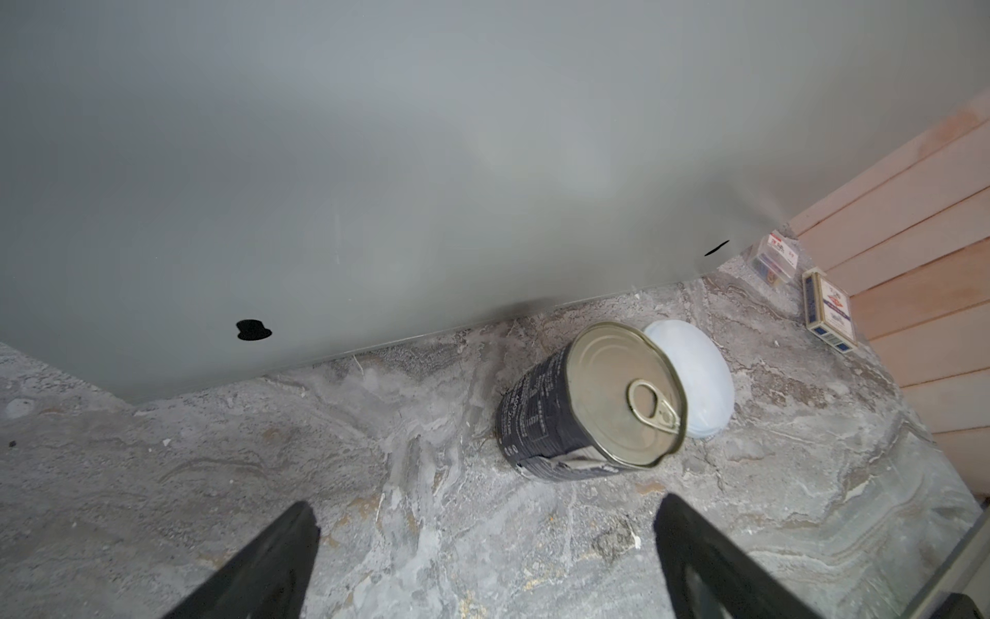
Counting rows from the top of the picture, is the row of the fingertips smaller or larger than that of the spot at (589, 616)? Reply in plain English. The row number is smaller for the fingertips.
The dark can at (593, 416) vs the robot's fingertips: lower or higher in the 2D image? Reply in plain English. The dark can at (593, 416) is higher in the 2D image.
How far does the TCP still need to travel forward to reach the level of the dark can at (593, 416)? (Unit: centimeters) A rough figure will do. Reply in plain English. The gripper's remaining advance to be level with the dark can at (593, 416) is 7 cm.
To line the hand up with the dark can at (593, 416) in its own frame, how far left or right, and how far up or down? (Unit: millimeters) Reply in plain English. To center the dark can at (593, 416) on the tool axis, the gripper moves 55 mm to the right and 29 mm down.
